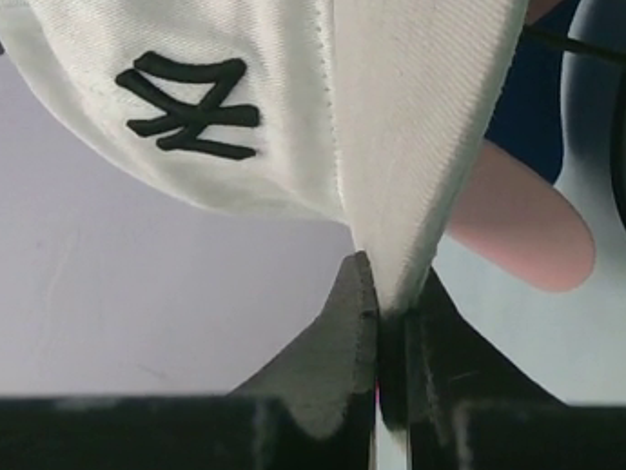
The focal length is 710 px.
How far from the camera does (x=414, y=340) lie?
0.328 feet

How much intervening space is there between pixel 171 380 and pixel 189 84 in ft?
2.030

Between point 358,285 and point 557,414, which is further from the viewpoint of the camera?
point 358,285

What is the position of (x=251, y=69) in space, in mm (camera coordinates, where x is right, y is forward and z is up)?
(-15, 181, 42)

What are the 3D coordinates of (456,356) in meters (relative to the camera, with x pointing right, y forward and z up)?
(0.019, 0.093, -0.016)

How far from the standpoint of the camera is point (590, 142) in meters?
0.345

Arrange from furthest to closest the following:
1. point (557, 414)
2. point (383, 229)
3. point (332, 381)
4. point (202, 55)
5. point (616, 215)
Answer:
point (616, 215)
point (202, 55)
point (383, 229)
point (332, 381)
point (557, 414)

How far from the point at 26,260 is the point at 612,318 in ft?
1.997

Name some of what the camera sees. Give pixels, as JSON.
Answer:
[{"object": "white brim", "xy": [412, 29]}]

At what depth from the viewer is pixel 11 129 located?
2.430ft

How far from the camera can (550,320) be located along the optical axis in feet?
1.186

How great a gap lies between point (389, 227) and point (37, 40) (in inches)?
5.02

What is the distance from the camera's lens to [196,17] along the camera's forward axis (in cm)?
18.0

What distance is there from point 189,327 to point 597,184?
1.718 feet

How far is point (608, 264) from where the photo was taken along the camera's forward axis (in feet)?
1.020

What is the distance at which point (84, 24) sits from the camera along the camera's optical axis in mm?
188

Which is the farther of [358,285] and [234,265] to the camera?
[234,265]

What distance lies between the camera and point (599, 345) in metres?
0.308
